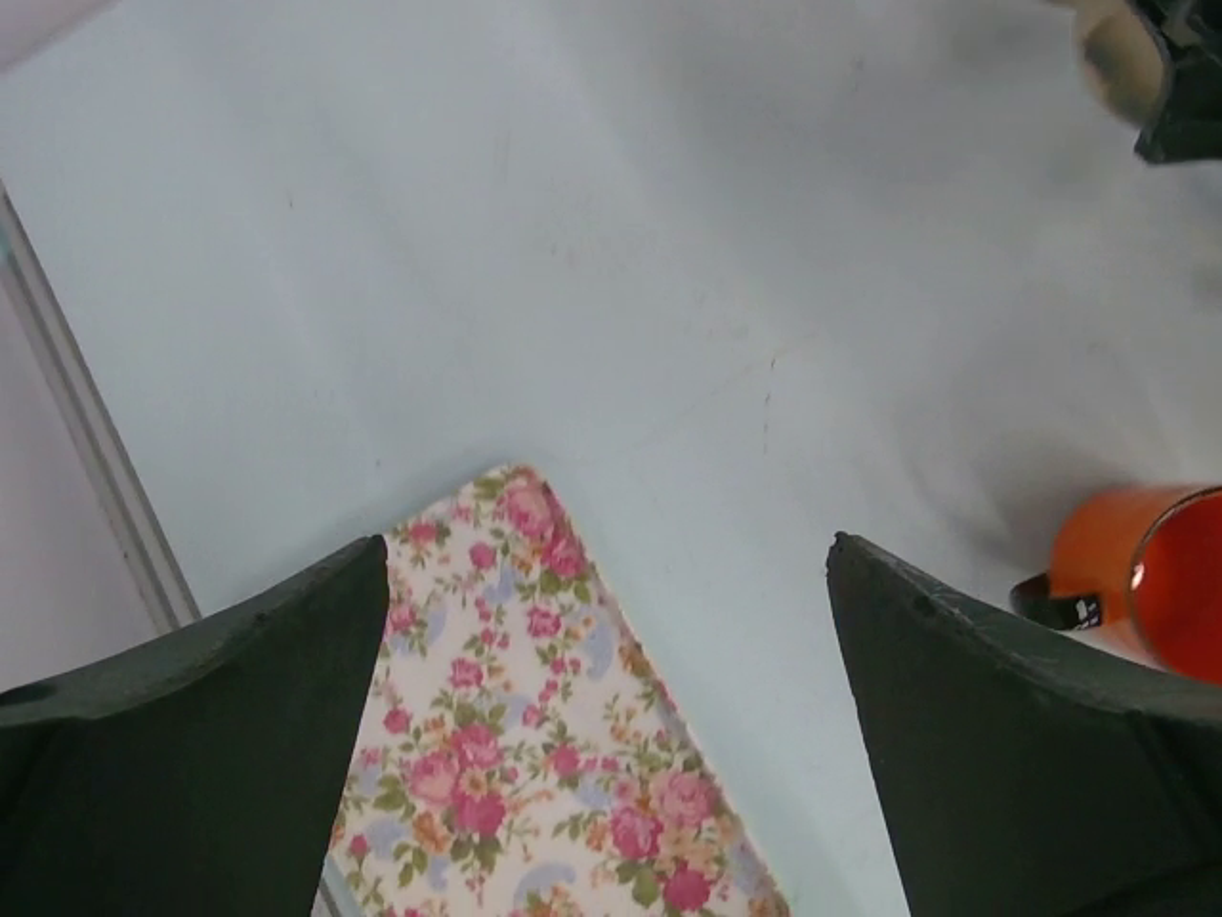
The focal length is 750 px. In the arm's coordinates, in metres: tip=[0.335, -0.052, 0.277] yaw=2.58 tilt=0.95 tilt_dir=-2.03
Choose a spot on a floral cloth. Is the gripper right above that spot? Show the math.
Floral cloth: pixel (531, 782)
Going straight down, the gripper lands at: (687, 526)
Gap right in the picture ≈ -0.087 m
Gap up in the picture ≈ -0.141 m
Picture right, in the arm's axes = (cos(yaw), sin(yaw)) = (cos(2.58), sin(2.58)) = (-0.846, 0.533)
Picture up, in the arm's axes = (-sin(yaw), cos(yaw)) = (-0.533, -0.846)
Move = gap right × picture right + gap up × picture up = -0.087 × (-0.846, 0.533) + (-0.141) × (-0.533, -0.846) = (0.149, 0.073) m
New position = tip + move = (0.335, -0.052) + (0.149, 0.073) = (0.484, 0.021) m
Distance to move = √(0.149² + 0.073²) = 0.166 m
Lined up (within 0.02 m)? 0.166 ≥ 0.02, so no
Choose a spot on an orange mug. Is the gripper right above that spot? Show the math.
Orange mug: pixel (1135, 572)
Going straight down, the gripper lands at: (687, 526)
Gap right in the picture ≈ 0.187 m
Gap up in the picture ≈ -0.018 m
Picture right, in the arm's axes = (cos(yaw), sin(yaw)) = (cos(2.58), sin(2.58)) = (-0.846, 0.533)
Picture up, in the arm's axes = (-sin(yaw), cos(yaw)) = (-0.533, -0.846)
Move = gap right × picture right + gap up × picture up = 0.187 × (-0.846, 0.533) + (-0.018) × (-0.533, -0.846) = (-0.149, 0.115) m
New position = tip + move = (0.335, -0.052) + (-0.149, 0.115) = (0.186, 0.063) m
Distance to move = √((-0.149)² + 0.115²) = 0.188 m
Lined up (within 0.02 m)? 0.188 ≥ 0.02, so no
